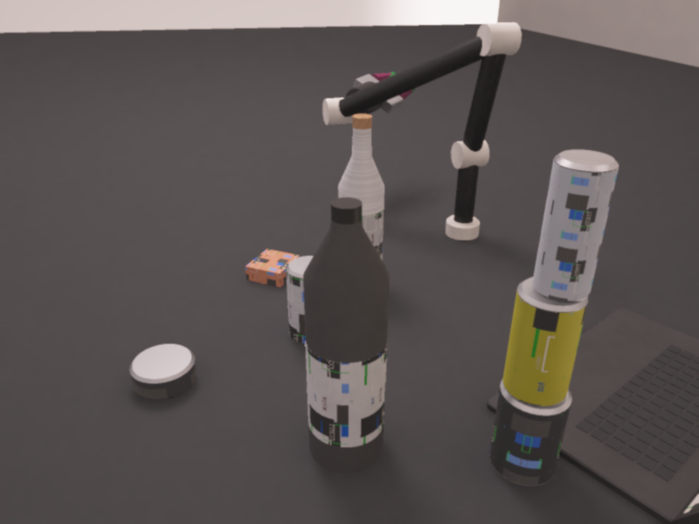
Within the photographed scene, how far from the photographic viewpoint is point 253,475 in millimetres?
655

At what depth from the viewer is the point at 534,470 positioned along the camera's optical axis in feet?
2.058

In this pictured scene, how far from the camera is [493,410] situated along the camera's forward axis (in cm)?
74.3

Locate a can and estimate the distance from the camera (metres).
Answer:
(163, 371), 0.764 metres

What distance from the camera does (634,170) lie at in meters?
1.611

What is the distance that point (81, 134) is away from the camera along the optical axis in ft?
6.319

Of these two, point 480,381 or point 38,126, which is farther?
point 38,126

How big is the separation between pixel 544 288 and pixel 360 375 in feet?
0.661

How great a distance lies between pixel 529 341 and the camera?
56.5cm

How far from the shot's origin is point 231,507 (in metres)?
0.616

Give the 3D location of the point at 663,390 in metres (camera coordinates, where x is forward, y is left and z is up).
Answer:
(0.767, -0.415, -0.170)

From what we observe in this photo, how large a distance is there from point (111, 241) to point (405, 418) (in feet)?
2.508

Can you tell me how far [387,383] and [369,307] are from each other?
26.7 centimetres

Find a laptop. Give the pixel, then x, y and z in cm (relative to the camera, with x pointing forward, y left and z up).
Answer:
[637, 414], at (72.7, -36.1, -19.1)

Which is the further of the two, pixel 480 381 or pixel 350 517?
pixel 480 381

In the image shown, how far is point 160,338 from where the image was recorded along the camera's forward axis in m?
0.891

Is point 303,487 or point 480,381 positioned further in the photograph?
point 480,381

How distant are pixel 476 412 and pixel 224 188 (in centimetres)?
95.2

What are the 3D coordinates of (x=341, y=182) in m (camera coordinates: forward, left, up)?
(0.944, 0.013, 0.129)
